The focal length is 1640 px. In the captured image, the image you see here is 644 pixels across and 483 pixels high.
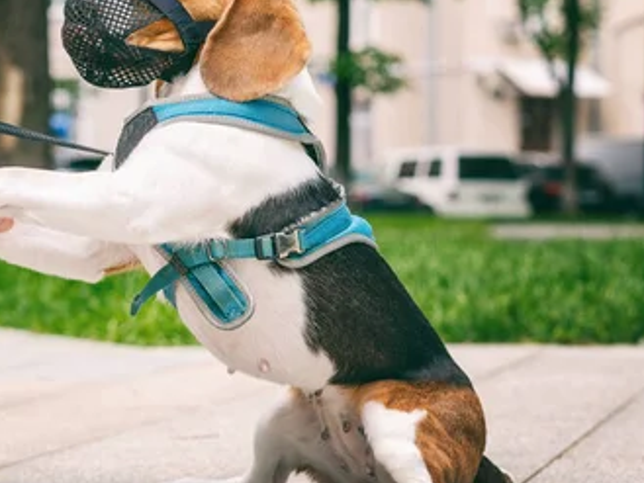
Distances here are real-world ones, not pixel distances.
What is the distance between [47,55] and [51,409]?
9.69 meters

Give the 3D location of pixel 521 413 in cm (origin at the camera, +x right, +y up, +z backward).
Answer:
(77, -67, -639)

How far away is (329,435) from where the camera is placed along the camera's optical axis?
421 centimetres

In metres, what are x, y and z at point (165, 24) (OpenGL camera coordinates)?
(-0.36, 0.50, -3.81)

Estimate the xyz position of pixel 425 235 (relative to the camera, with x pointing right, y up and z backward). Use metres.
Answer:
(1.11, 0.06, -17.72)

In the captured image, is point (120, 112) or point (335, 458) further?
point (120, 112)

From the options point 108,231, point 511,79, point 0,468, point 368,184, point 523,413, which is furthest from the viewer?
point 511,79

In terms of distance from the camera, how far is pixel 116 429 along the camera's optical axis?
5989mm

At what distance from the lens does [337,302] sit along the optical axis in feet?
13.1

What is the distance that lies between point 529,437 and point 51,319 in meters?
4.95

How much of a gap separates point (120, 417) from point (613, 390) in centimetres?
216

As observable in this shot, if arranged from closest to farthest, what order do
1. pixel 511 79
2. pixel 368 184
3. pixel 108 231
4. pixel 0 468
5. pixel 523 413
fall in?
pixel 108 231 → pixel 0 468 → pixel 523 413 → pixel 368 184 → pixel 511 79

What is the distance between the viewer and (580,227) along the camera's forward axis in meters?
23.0

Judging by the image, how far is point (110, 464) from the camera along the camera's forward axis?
516 centimetres

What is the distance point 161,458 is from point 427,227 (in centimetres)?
1721

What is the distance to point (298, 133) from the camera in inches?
155

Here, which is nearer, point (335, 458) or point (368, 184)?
point (335, 458)

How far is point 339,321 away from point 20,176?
0.85m

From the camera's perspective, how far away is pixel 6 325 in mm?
10360

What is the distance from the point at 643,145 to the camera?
4019 centimetres

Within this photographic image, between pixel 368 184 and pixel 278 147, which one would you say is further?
pixel 368 184

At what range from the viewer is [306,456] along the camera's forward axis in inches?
170

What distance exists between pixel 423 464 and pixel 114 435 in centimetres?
215
